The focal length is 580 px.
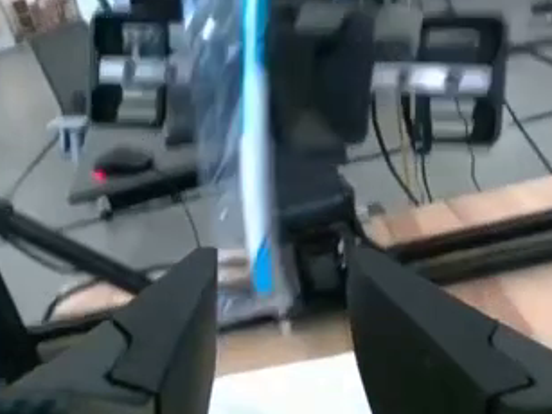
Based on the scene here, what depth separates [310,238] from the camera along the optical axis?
0.626 m

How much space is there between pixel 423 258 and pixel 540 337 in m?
0.157

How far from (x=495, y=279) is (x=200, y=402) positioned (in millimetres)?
604

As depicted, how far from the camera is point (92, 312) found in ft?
2.352

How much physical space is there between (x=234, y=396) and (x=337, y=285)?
0.209m

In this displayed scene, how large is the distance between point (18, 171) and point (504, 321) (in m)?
3.703

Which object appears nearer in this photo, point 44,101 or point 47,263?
point 47,263

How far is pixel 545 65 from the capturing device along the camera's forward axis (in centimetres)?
366.4

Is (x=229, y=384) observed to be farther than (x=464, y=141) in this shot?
Yes

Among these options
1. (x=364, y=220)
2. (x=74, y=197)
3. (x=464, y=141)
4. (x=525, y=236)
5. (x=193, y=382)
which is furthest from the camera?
(x=74, y=197)

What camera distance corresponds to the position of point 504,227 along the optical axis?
27.24 inches

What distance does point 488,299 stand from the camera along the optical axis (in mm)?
612

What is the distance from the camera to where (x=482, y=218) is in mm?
736

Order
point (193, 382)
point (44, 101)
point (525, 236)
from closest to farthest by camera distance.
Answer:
point (193, 382), point (525, 236), point (44, 101)

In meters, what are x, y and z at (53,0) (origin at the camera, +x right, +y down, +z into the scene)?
(-1.891, -1.744, 4.713)

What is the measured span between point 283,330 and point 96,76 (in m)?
0.428

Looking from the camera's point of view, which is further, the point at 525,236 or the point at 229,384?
the point at 525,236

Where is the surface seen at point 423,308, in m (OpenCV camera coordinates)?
(0.020, 0.014, 0.082)

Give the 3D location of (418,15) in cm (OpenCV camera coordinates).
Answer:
(6.1, -8.3, 25.3)

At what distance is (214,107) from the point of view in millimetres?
176

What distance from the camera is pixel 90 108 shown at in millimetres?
266

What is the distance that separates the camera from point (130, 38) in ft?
0.877

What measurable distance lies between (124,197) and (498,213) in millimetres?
572
